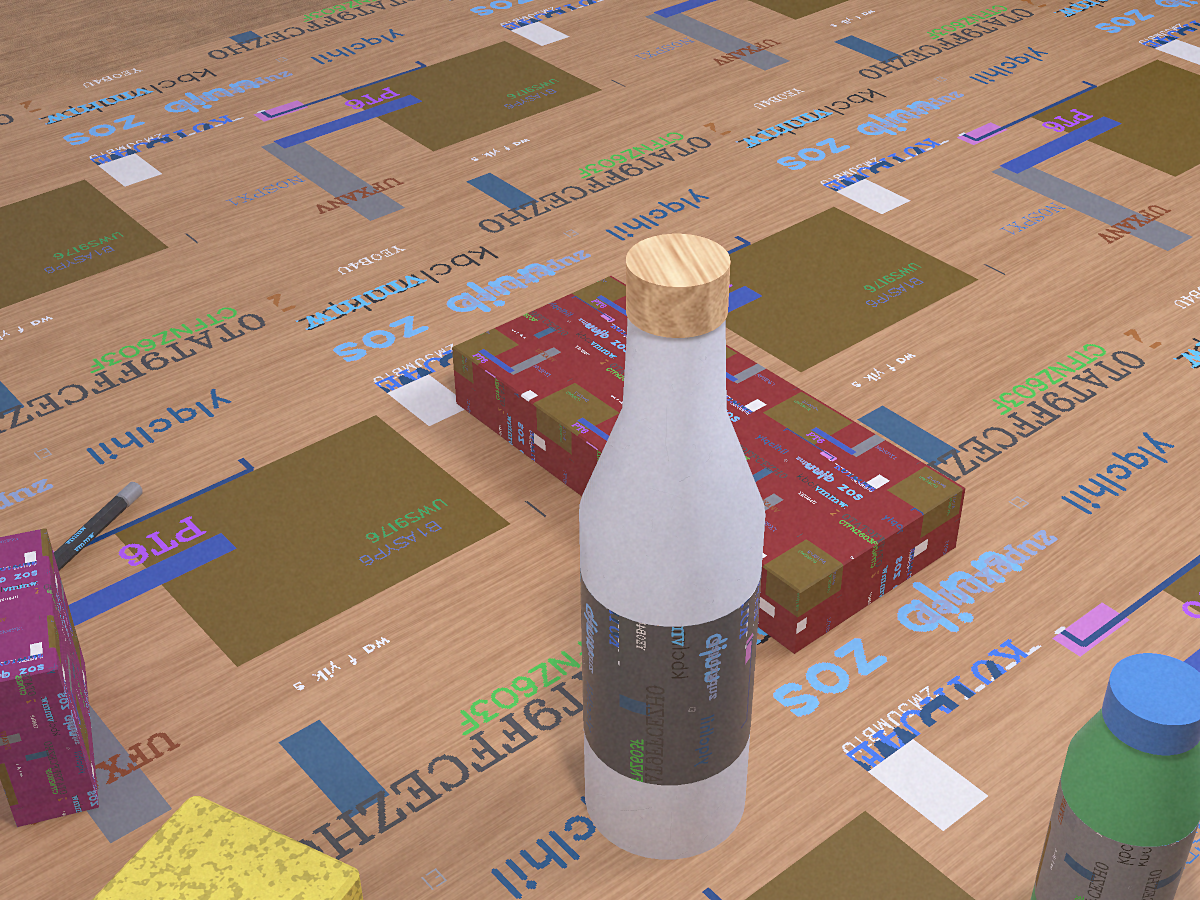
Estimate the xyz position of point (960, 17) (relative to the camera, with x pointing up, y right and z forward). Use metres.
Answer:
(0.321, 0.268, 1.187)

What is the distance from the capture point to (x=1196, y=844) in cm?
57.8

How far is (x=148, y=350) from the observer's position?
2.758 feet

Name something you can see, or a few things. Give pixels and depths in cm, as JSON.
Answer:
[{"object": "bottle", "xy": [670, 571], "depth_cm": 49.1}]

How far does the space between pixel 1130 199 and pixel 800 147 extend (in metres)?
0.204

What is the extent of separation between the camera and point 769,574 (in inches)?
25.46

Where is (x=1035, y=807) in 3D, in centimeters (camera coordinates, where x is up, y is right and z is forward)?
(-13.2, 16.1, 59.2)

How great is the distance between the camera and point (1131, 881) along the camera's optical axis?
0.502 m

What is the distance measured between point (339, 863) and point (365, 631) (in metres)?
0.155

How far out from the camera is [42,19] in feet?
10.548

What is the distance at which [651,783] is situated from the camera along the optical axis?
0.551m

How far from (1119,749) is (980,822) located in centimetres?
11.4

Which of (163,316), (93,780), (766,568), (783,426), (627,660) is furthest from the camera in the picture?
(163,316)

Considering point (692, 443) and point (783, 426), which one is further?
point (783, 426)

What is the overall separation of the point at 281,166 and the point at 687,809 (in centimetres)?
58.8

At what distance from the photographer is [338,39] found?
1164 mm

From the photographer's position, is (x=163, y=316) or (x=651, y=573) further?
(x=163, y=316)

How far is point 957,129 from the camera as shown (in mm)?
1039
